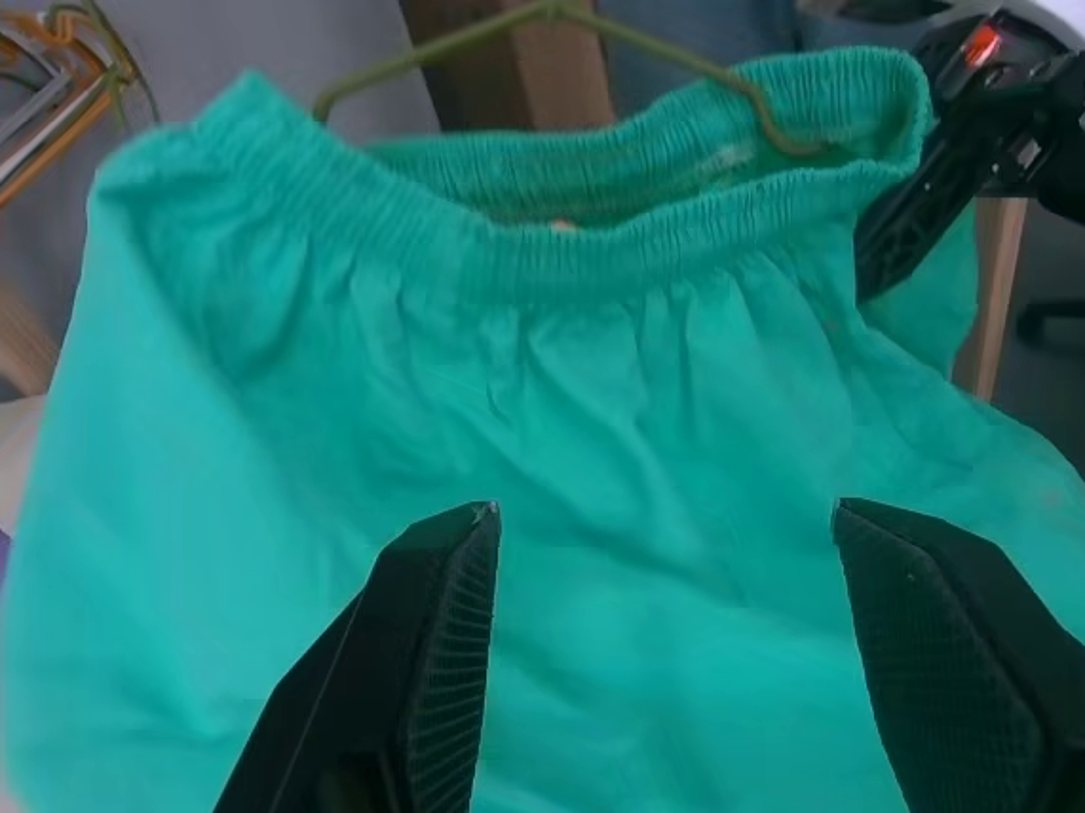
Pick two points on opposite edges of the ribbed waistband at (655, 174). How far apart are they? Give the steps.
Real size ≈ 17.0 cm
Edge pixels: (265, 191), (916, 163)
Size in pixels = sqrt((916 - 265)^2 + (191 - 163)^2) = 652 px
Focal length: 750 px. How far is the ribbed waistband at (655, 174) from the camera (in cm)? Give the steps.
Distance = focal length * real size / size in pixels = 750 * 17.0 / 652 = 19.6 cm
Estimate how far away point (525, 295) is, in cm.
19.8
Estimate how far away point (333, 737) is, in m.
0.062
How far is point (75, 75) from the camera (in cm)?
57.9
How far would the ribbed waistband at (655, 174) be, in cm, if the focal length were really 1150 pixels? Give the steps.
Distance = focal length * real size / size in pixels = 1150 * 17.0 / 652 = 30.0 cm
